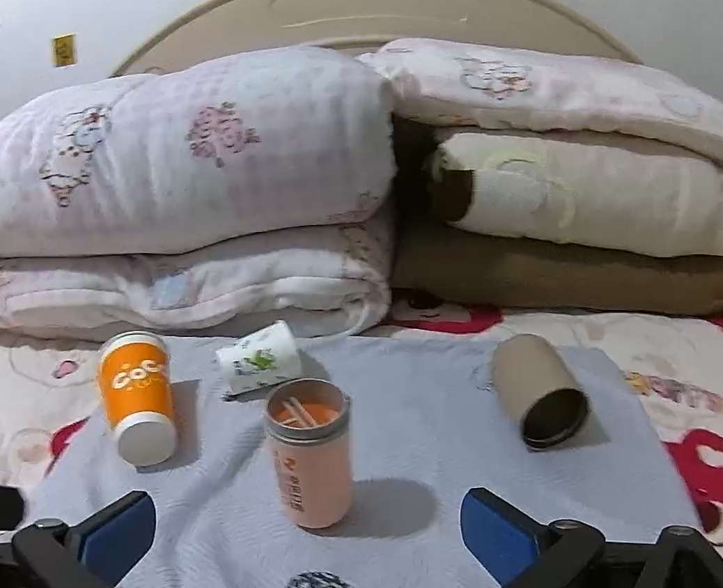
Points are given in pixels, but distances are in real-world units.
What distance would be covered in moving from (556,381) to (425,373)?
0.18 meters

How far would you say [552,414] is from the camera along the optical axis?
480 mm

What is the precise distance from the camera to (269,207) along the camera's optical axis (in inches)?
24.24

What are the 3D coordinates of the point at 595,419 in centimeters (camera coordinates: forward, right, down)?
(50.5, 25.4, 12.4)

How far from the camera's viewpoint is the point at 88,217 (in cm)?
60.1

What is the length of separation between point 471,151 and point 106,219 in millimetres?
486

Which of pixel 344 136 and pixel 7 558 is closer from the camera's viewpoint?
pixel 7 558

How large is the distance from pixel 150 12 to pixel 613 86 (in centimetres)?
104.2

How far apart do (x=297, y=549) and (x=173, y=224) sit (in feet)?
1.39

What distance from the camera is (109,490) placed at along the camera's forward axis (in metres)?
0.43

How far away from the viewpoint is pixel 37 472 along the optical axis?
46.0 centimetres

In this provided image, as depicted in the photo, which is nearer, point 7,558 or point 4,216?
point 7,558

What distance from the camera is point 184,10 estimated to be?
1.07m

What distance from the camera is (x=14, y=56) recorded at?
44.76 inches

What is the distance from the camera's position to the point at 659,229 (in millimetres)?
671

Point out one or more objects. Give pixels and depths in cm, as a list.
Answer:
- pink cylindrical cup (313, 454): 34.7 cm
- pale blue textured cloth (417, 566): 36.0 cm

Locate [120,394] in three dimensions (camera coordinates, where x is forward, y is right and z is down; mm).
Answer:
(468, -238, 95)

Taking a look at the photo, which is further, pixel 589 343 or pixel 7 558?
pixel 589 343
